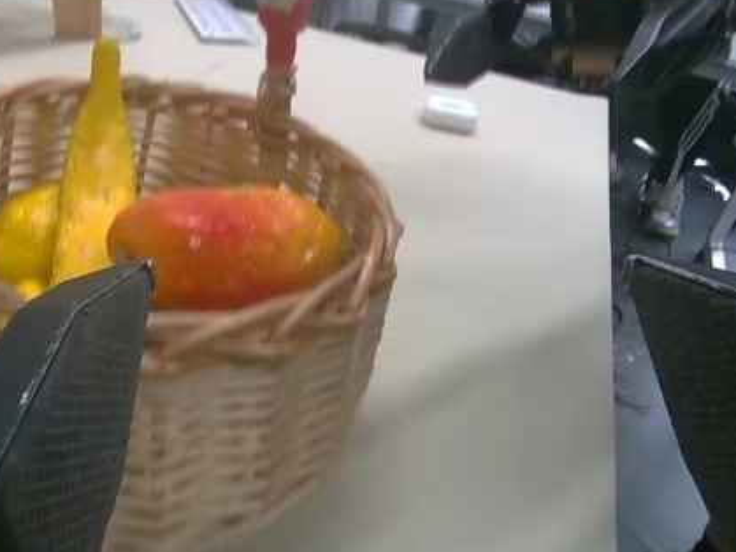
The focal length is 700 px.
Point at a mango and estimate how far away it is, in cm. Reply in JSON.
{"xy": [229, 246], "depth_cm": 22.3}
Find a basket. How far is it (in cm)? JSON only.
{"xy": [252, 391], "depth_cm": 19.9}
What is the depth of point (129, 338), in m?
0.091
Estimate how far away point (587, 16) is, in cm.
30.9
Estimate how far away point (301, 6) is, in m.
0.276
